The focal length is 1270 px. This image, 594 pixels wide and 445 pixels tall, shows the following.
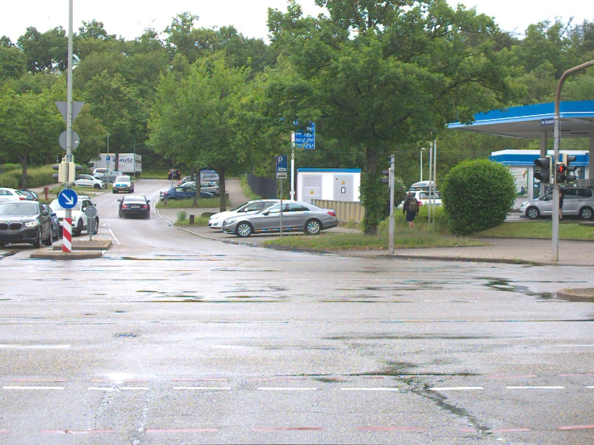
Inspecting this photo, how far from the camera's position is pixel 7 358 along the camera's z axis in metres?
12.5

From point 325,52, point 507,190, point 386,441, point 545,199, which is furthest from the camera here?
point 545,199

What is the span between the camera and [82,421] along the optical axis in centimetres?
898

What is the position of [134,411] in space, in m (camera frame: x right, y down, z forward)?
(-1.21, 1.40, 9.44)

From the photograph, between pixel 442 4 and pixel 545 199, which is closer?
pixel 442 4

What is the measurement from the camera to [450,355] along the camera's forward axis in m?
13.4

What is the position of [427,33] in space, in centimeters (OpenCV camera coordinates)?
(444, -638, 4316)

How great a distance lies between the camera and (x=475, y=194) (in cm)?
4843

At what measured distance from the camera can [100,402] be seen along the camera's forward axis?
9.87 meters

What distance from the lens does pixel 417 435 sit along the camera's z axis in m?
8.66

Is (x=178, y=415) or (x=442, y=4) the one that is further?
(x=442, y=4)

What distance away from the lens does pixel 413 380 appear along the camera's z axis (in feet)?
37.6

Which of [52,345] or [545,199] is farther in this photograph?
[545,199]

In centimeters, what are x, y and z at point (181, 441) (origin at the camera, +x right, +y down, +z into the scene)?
(-75, 142, 825)

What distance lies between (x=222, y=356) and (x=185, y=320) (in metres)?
4.00

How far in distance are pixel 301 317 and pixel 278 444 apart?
9450 millimetres

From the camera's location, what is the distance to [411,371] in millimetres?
11953

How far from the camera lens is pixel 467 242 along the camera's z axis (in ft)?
142

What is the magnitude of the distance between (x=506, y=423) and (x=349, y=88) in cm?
3363

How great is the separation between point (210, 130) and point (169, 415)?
5912 cm

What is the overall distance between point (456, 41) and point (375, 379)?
122 ft

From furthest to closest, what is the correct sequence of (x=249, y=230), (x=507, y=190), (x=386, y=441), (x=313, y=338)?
(x=249, y=230)
(x=507, y=190)
(x=313, y=338)
(x=386, y=441)

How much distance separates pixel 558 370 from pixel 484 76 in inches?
1264
